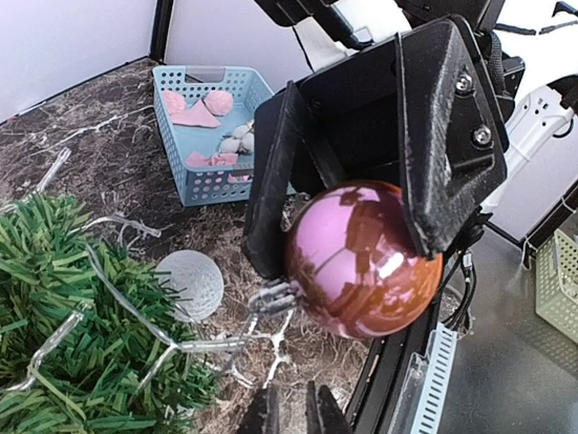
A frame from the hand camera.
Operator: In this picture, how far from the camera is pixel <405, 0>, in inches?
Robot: 7 inches
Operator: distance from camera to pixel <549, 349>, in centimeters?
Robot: 52 centimeters
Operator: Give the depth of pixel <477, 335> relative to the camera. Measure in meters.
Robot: 0.50 meters
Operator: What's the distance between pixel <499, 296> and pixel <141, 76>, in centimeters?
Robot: 86 centimeters
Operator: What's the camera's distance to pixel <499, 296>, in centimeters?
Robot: 57 centimeters
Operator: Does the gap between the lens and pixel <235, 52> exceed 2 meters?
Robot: no
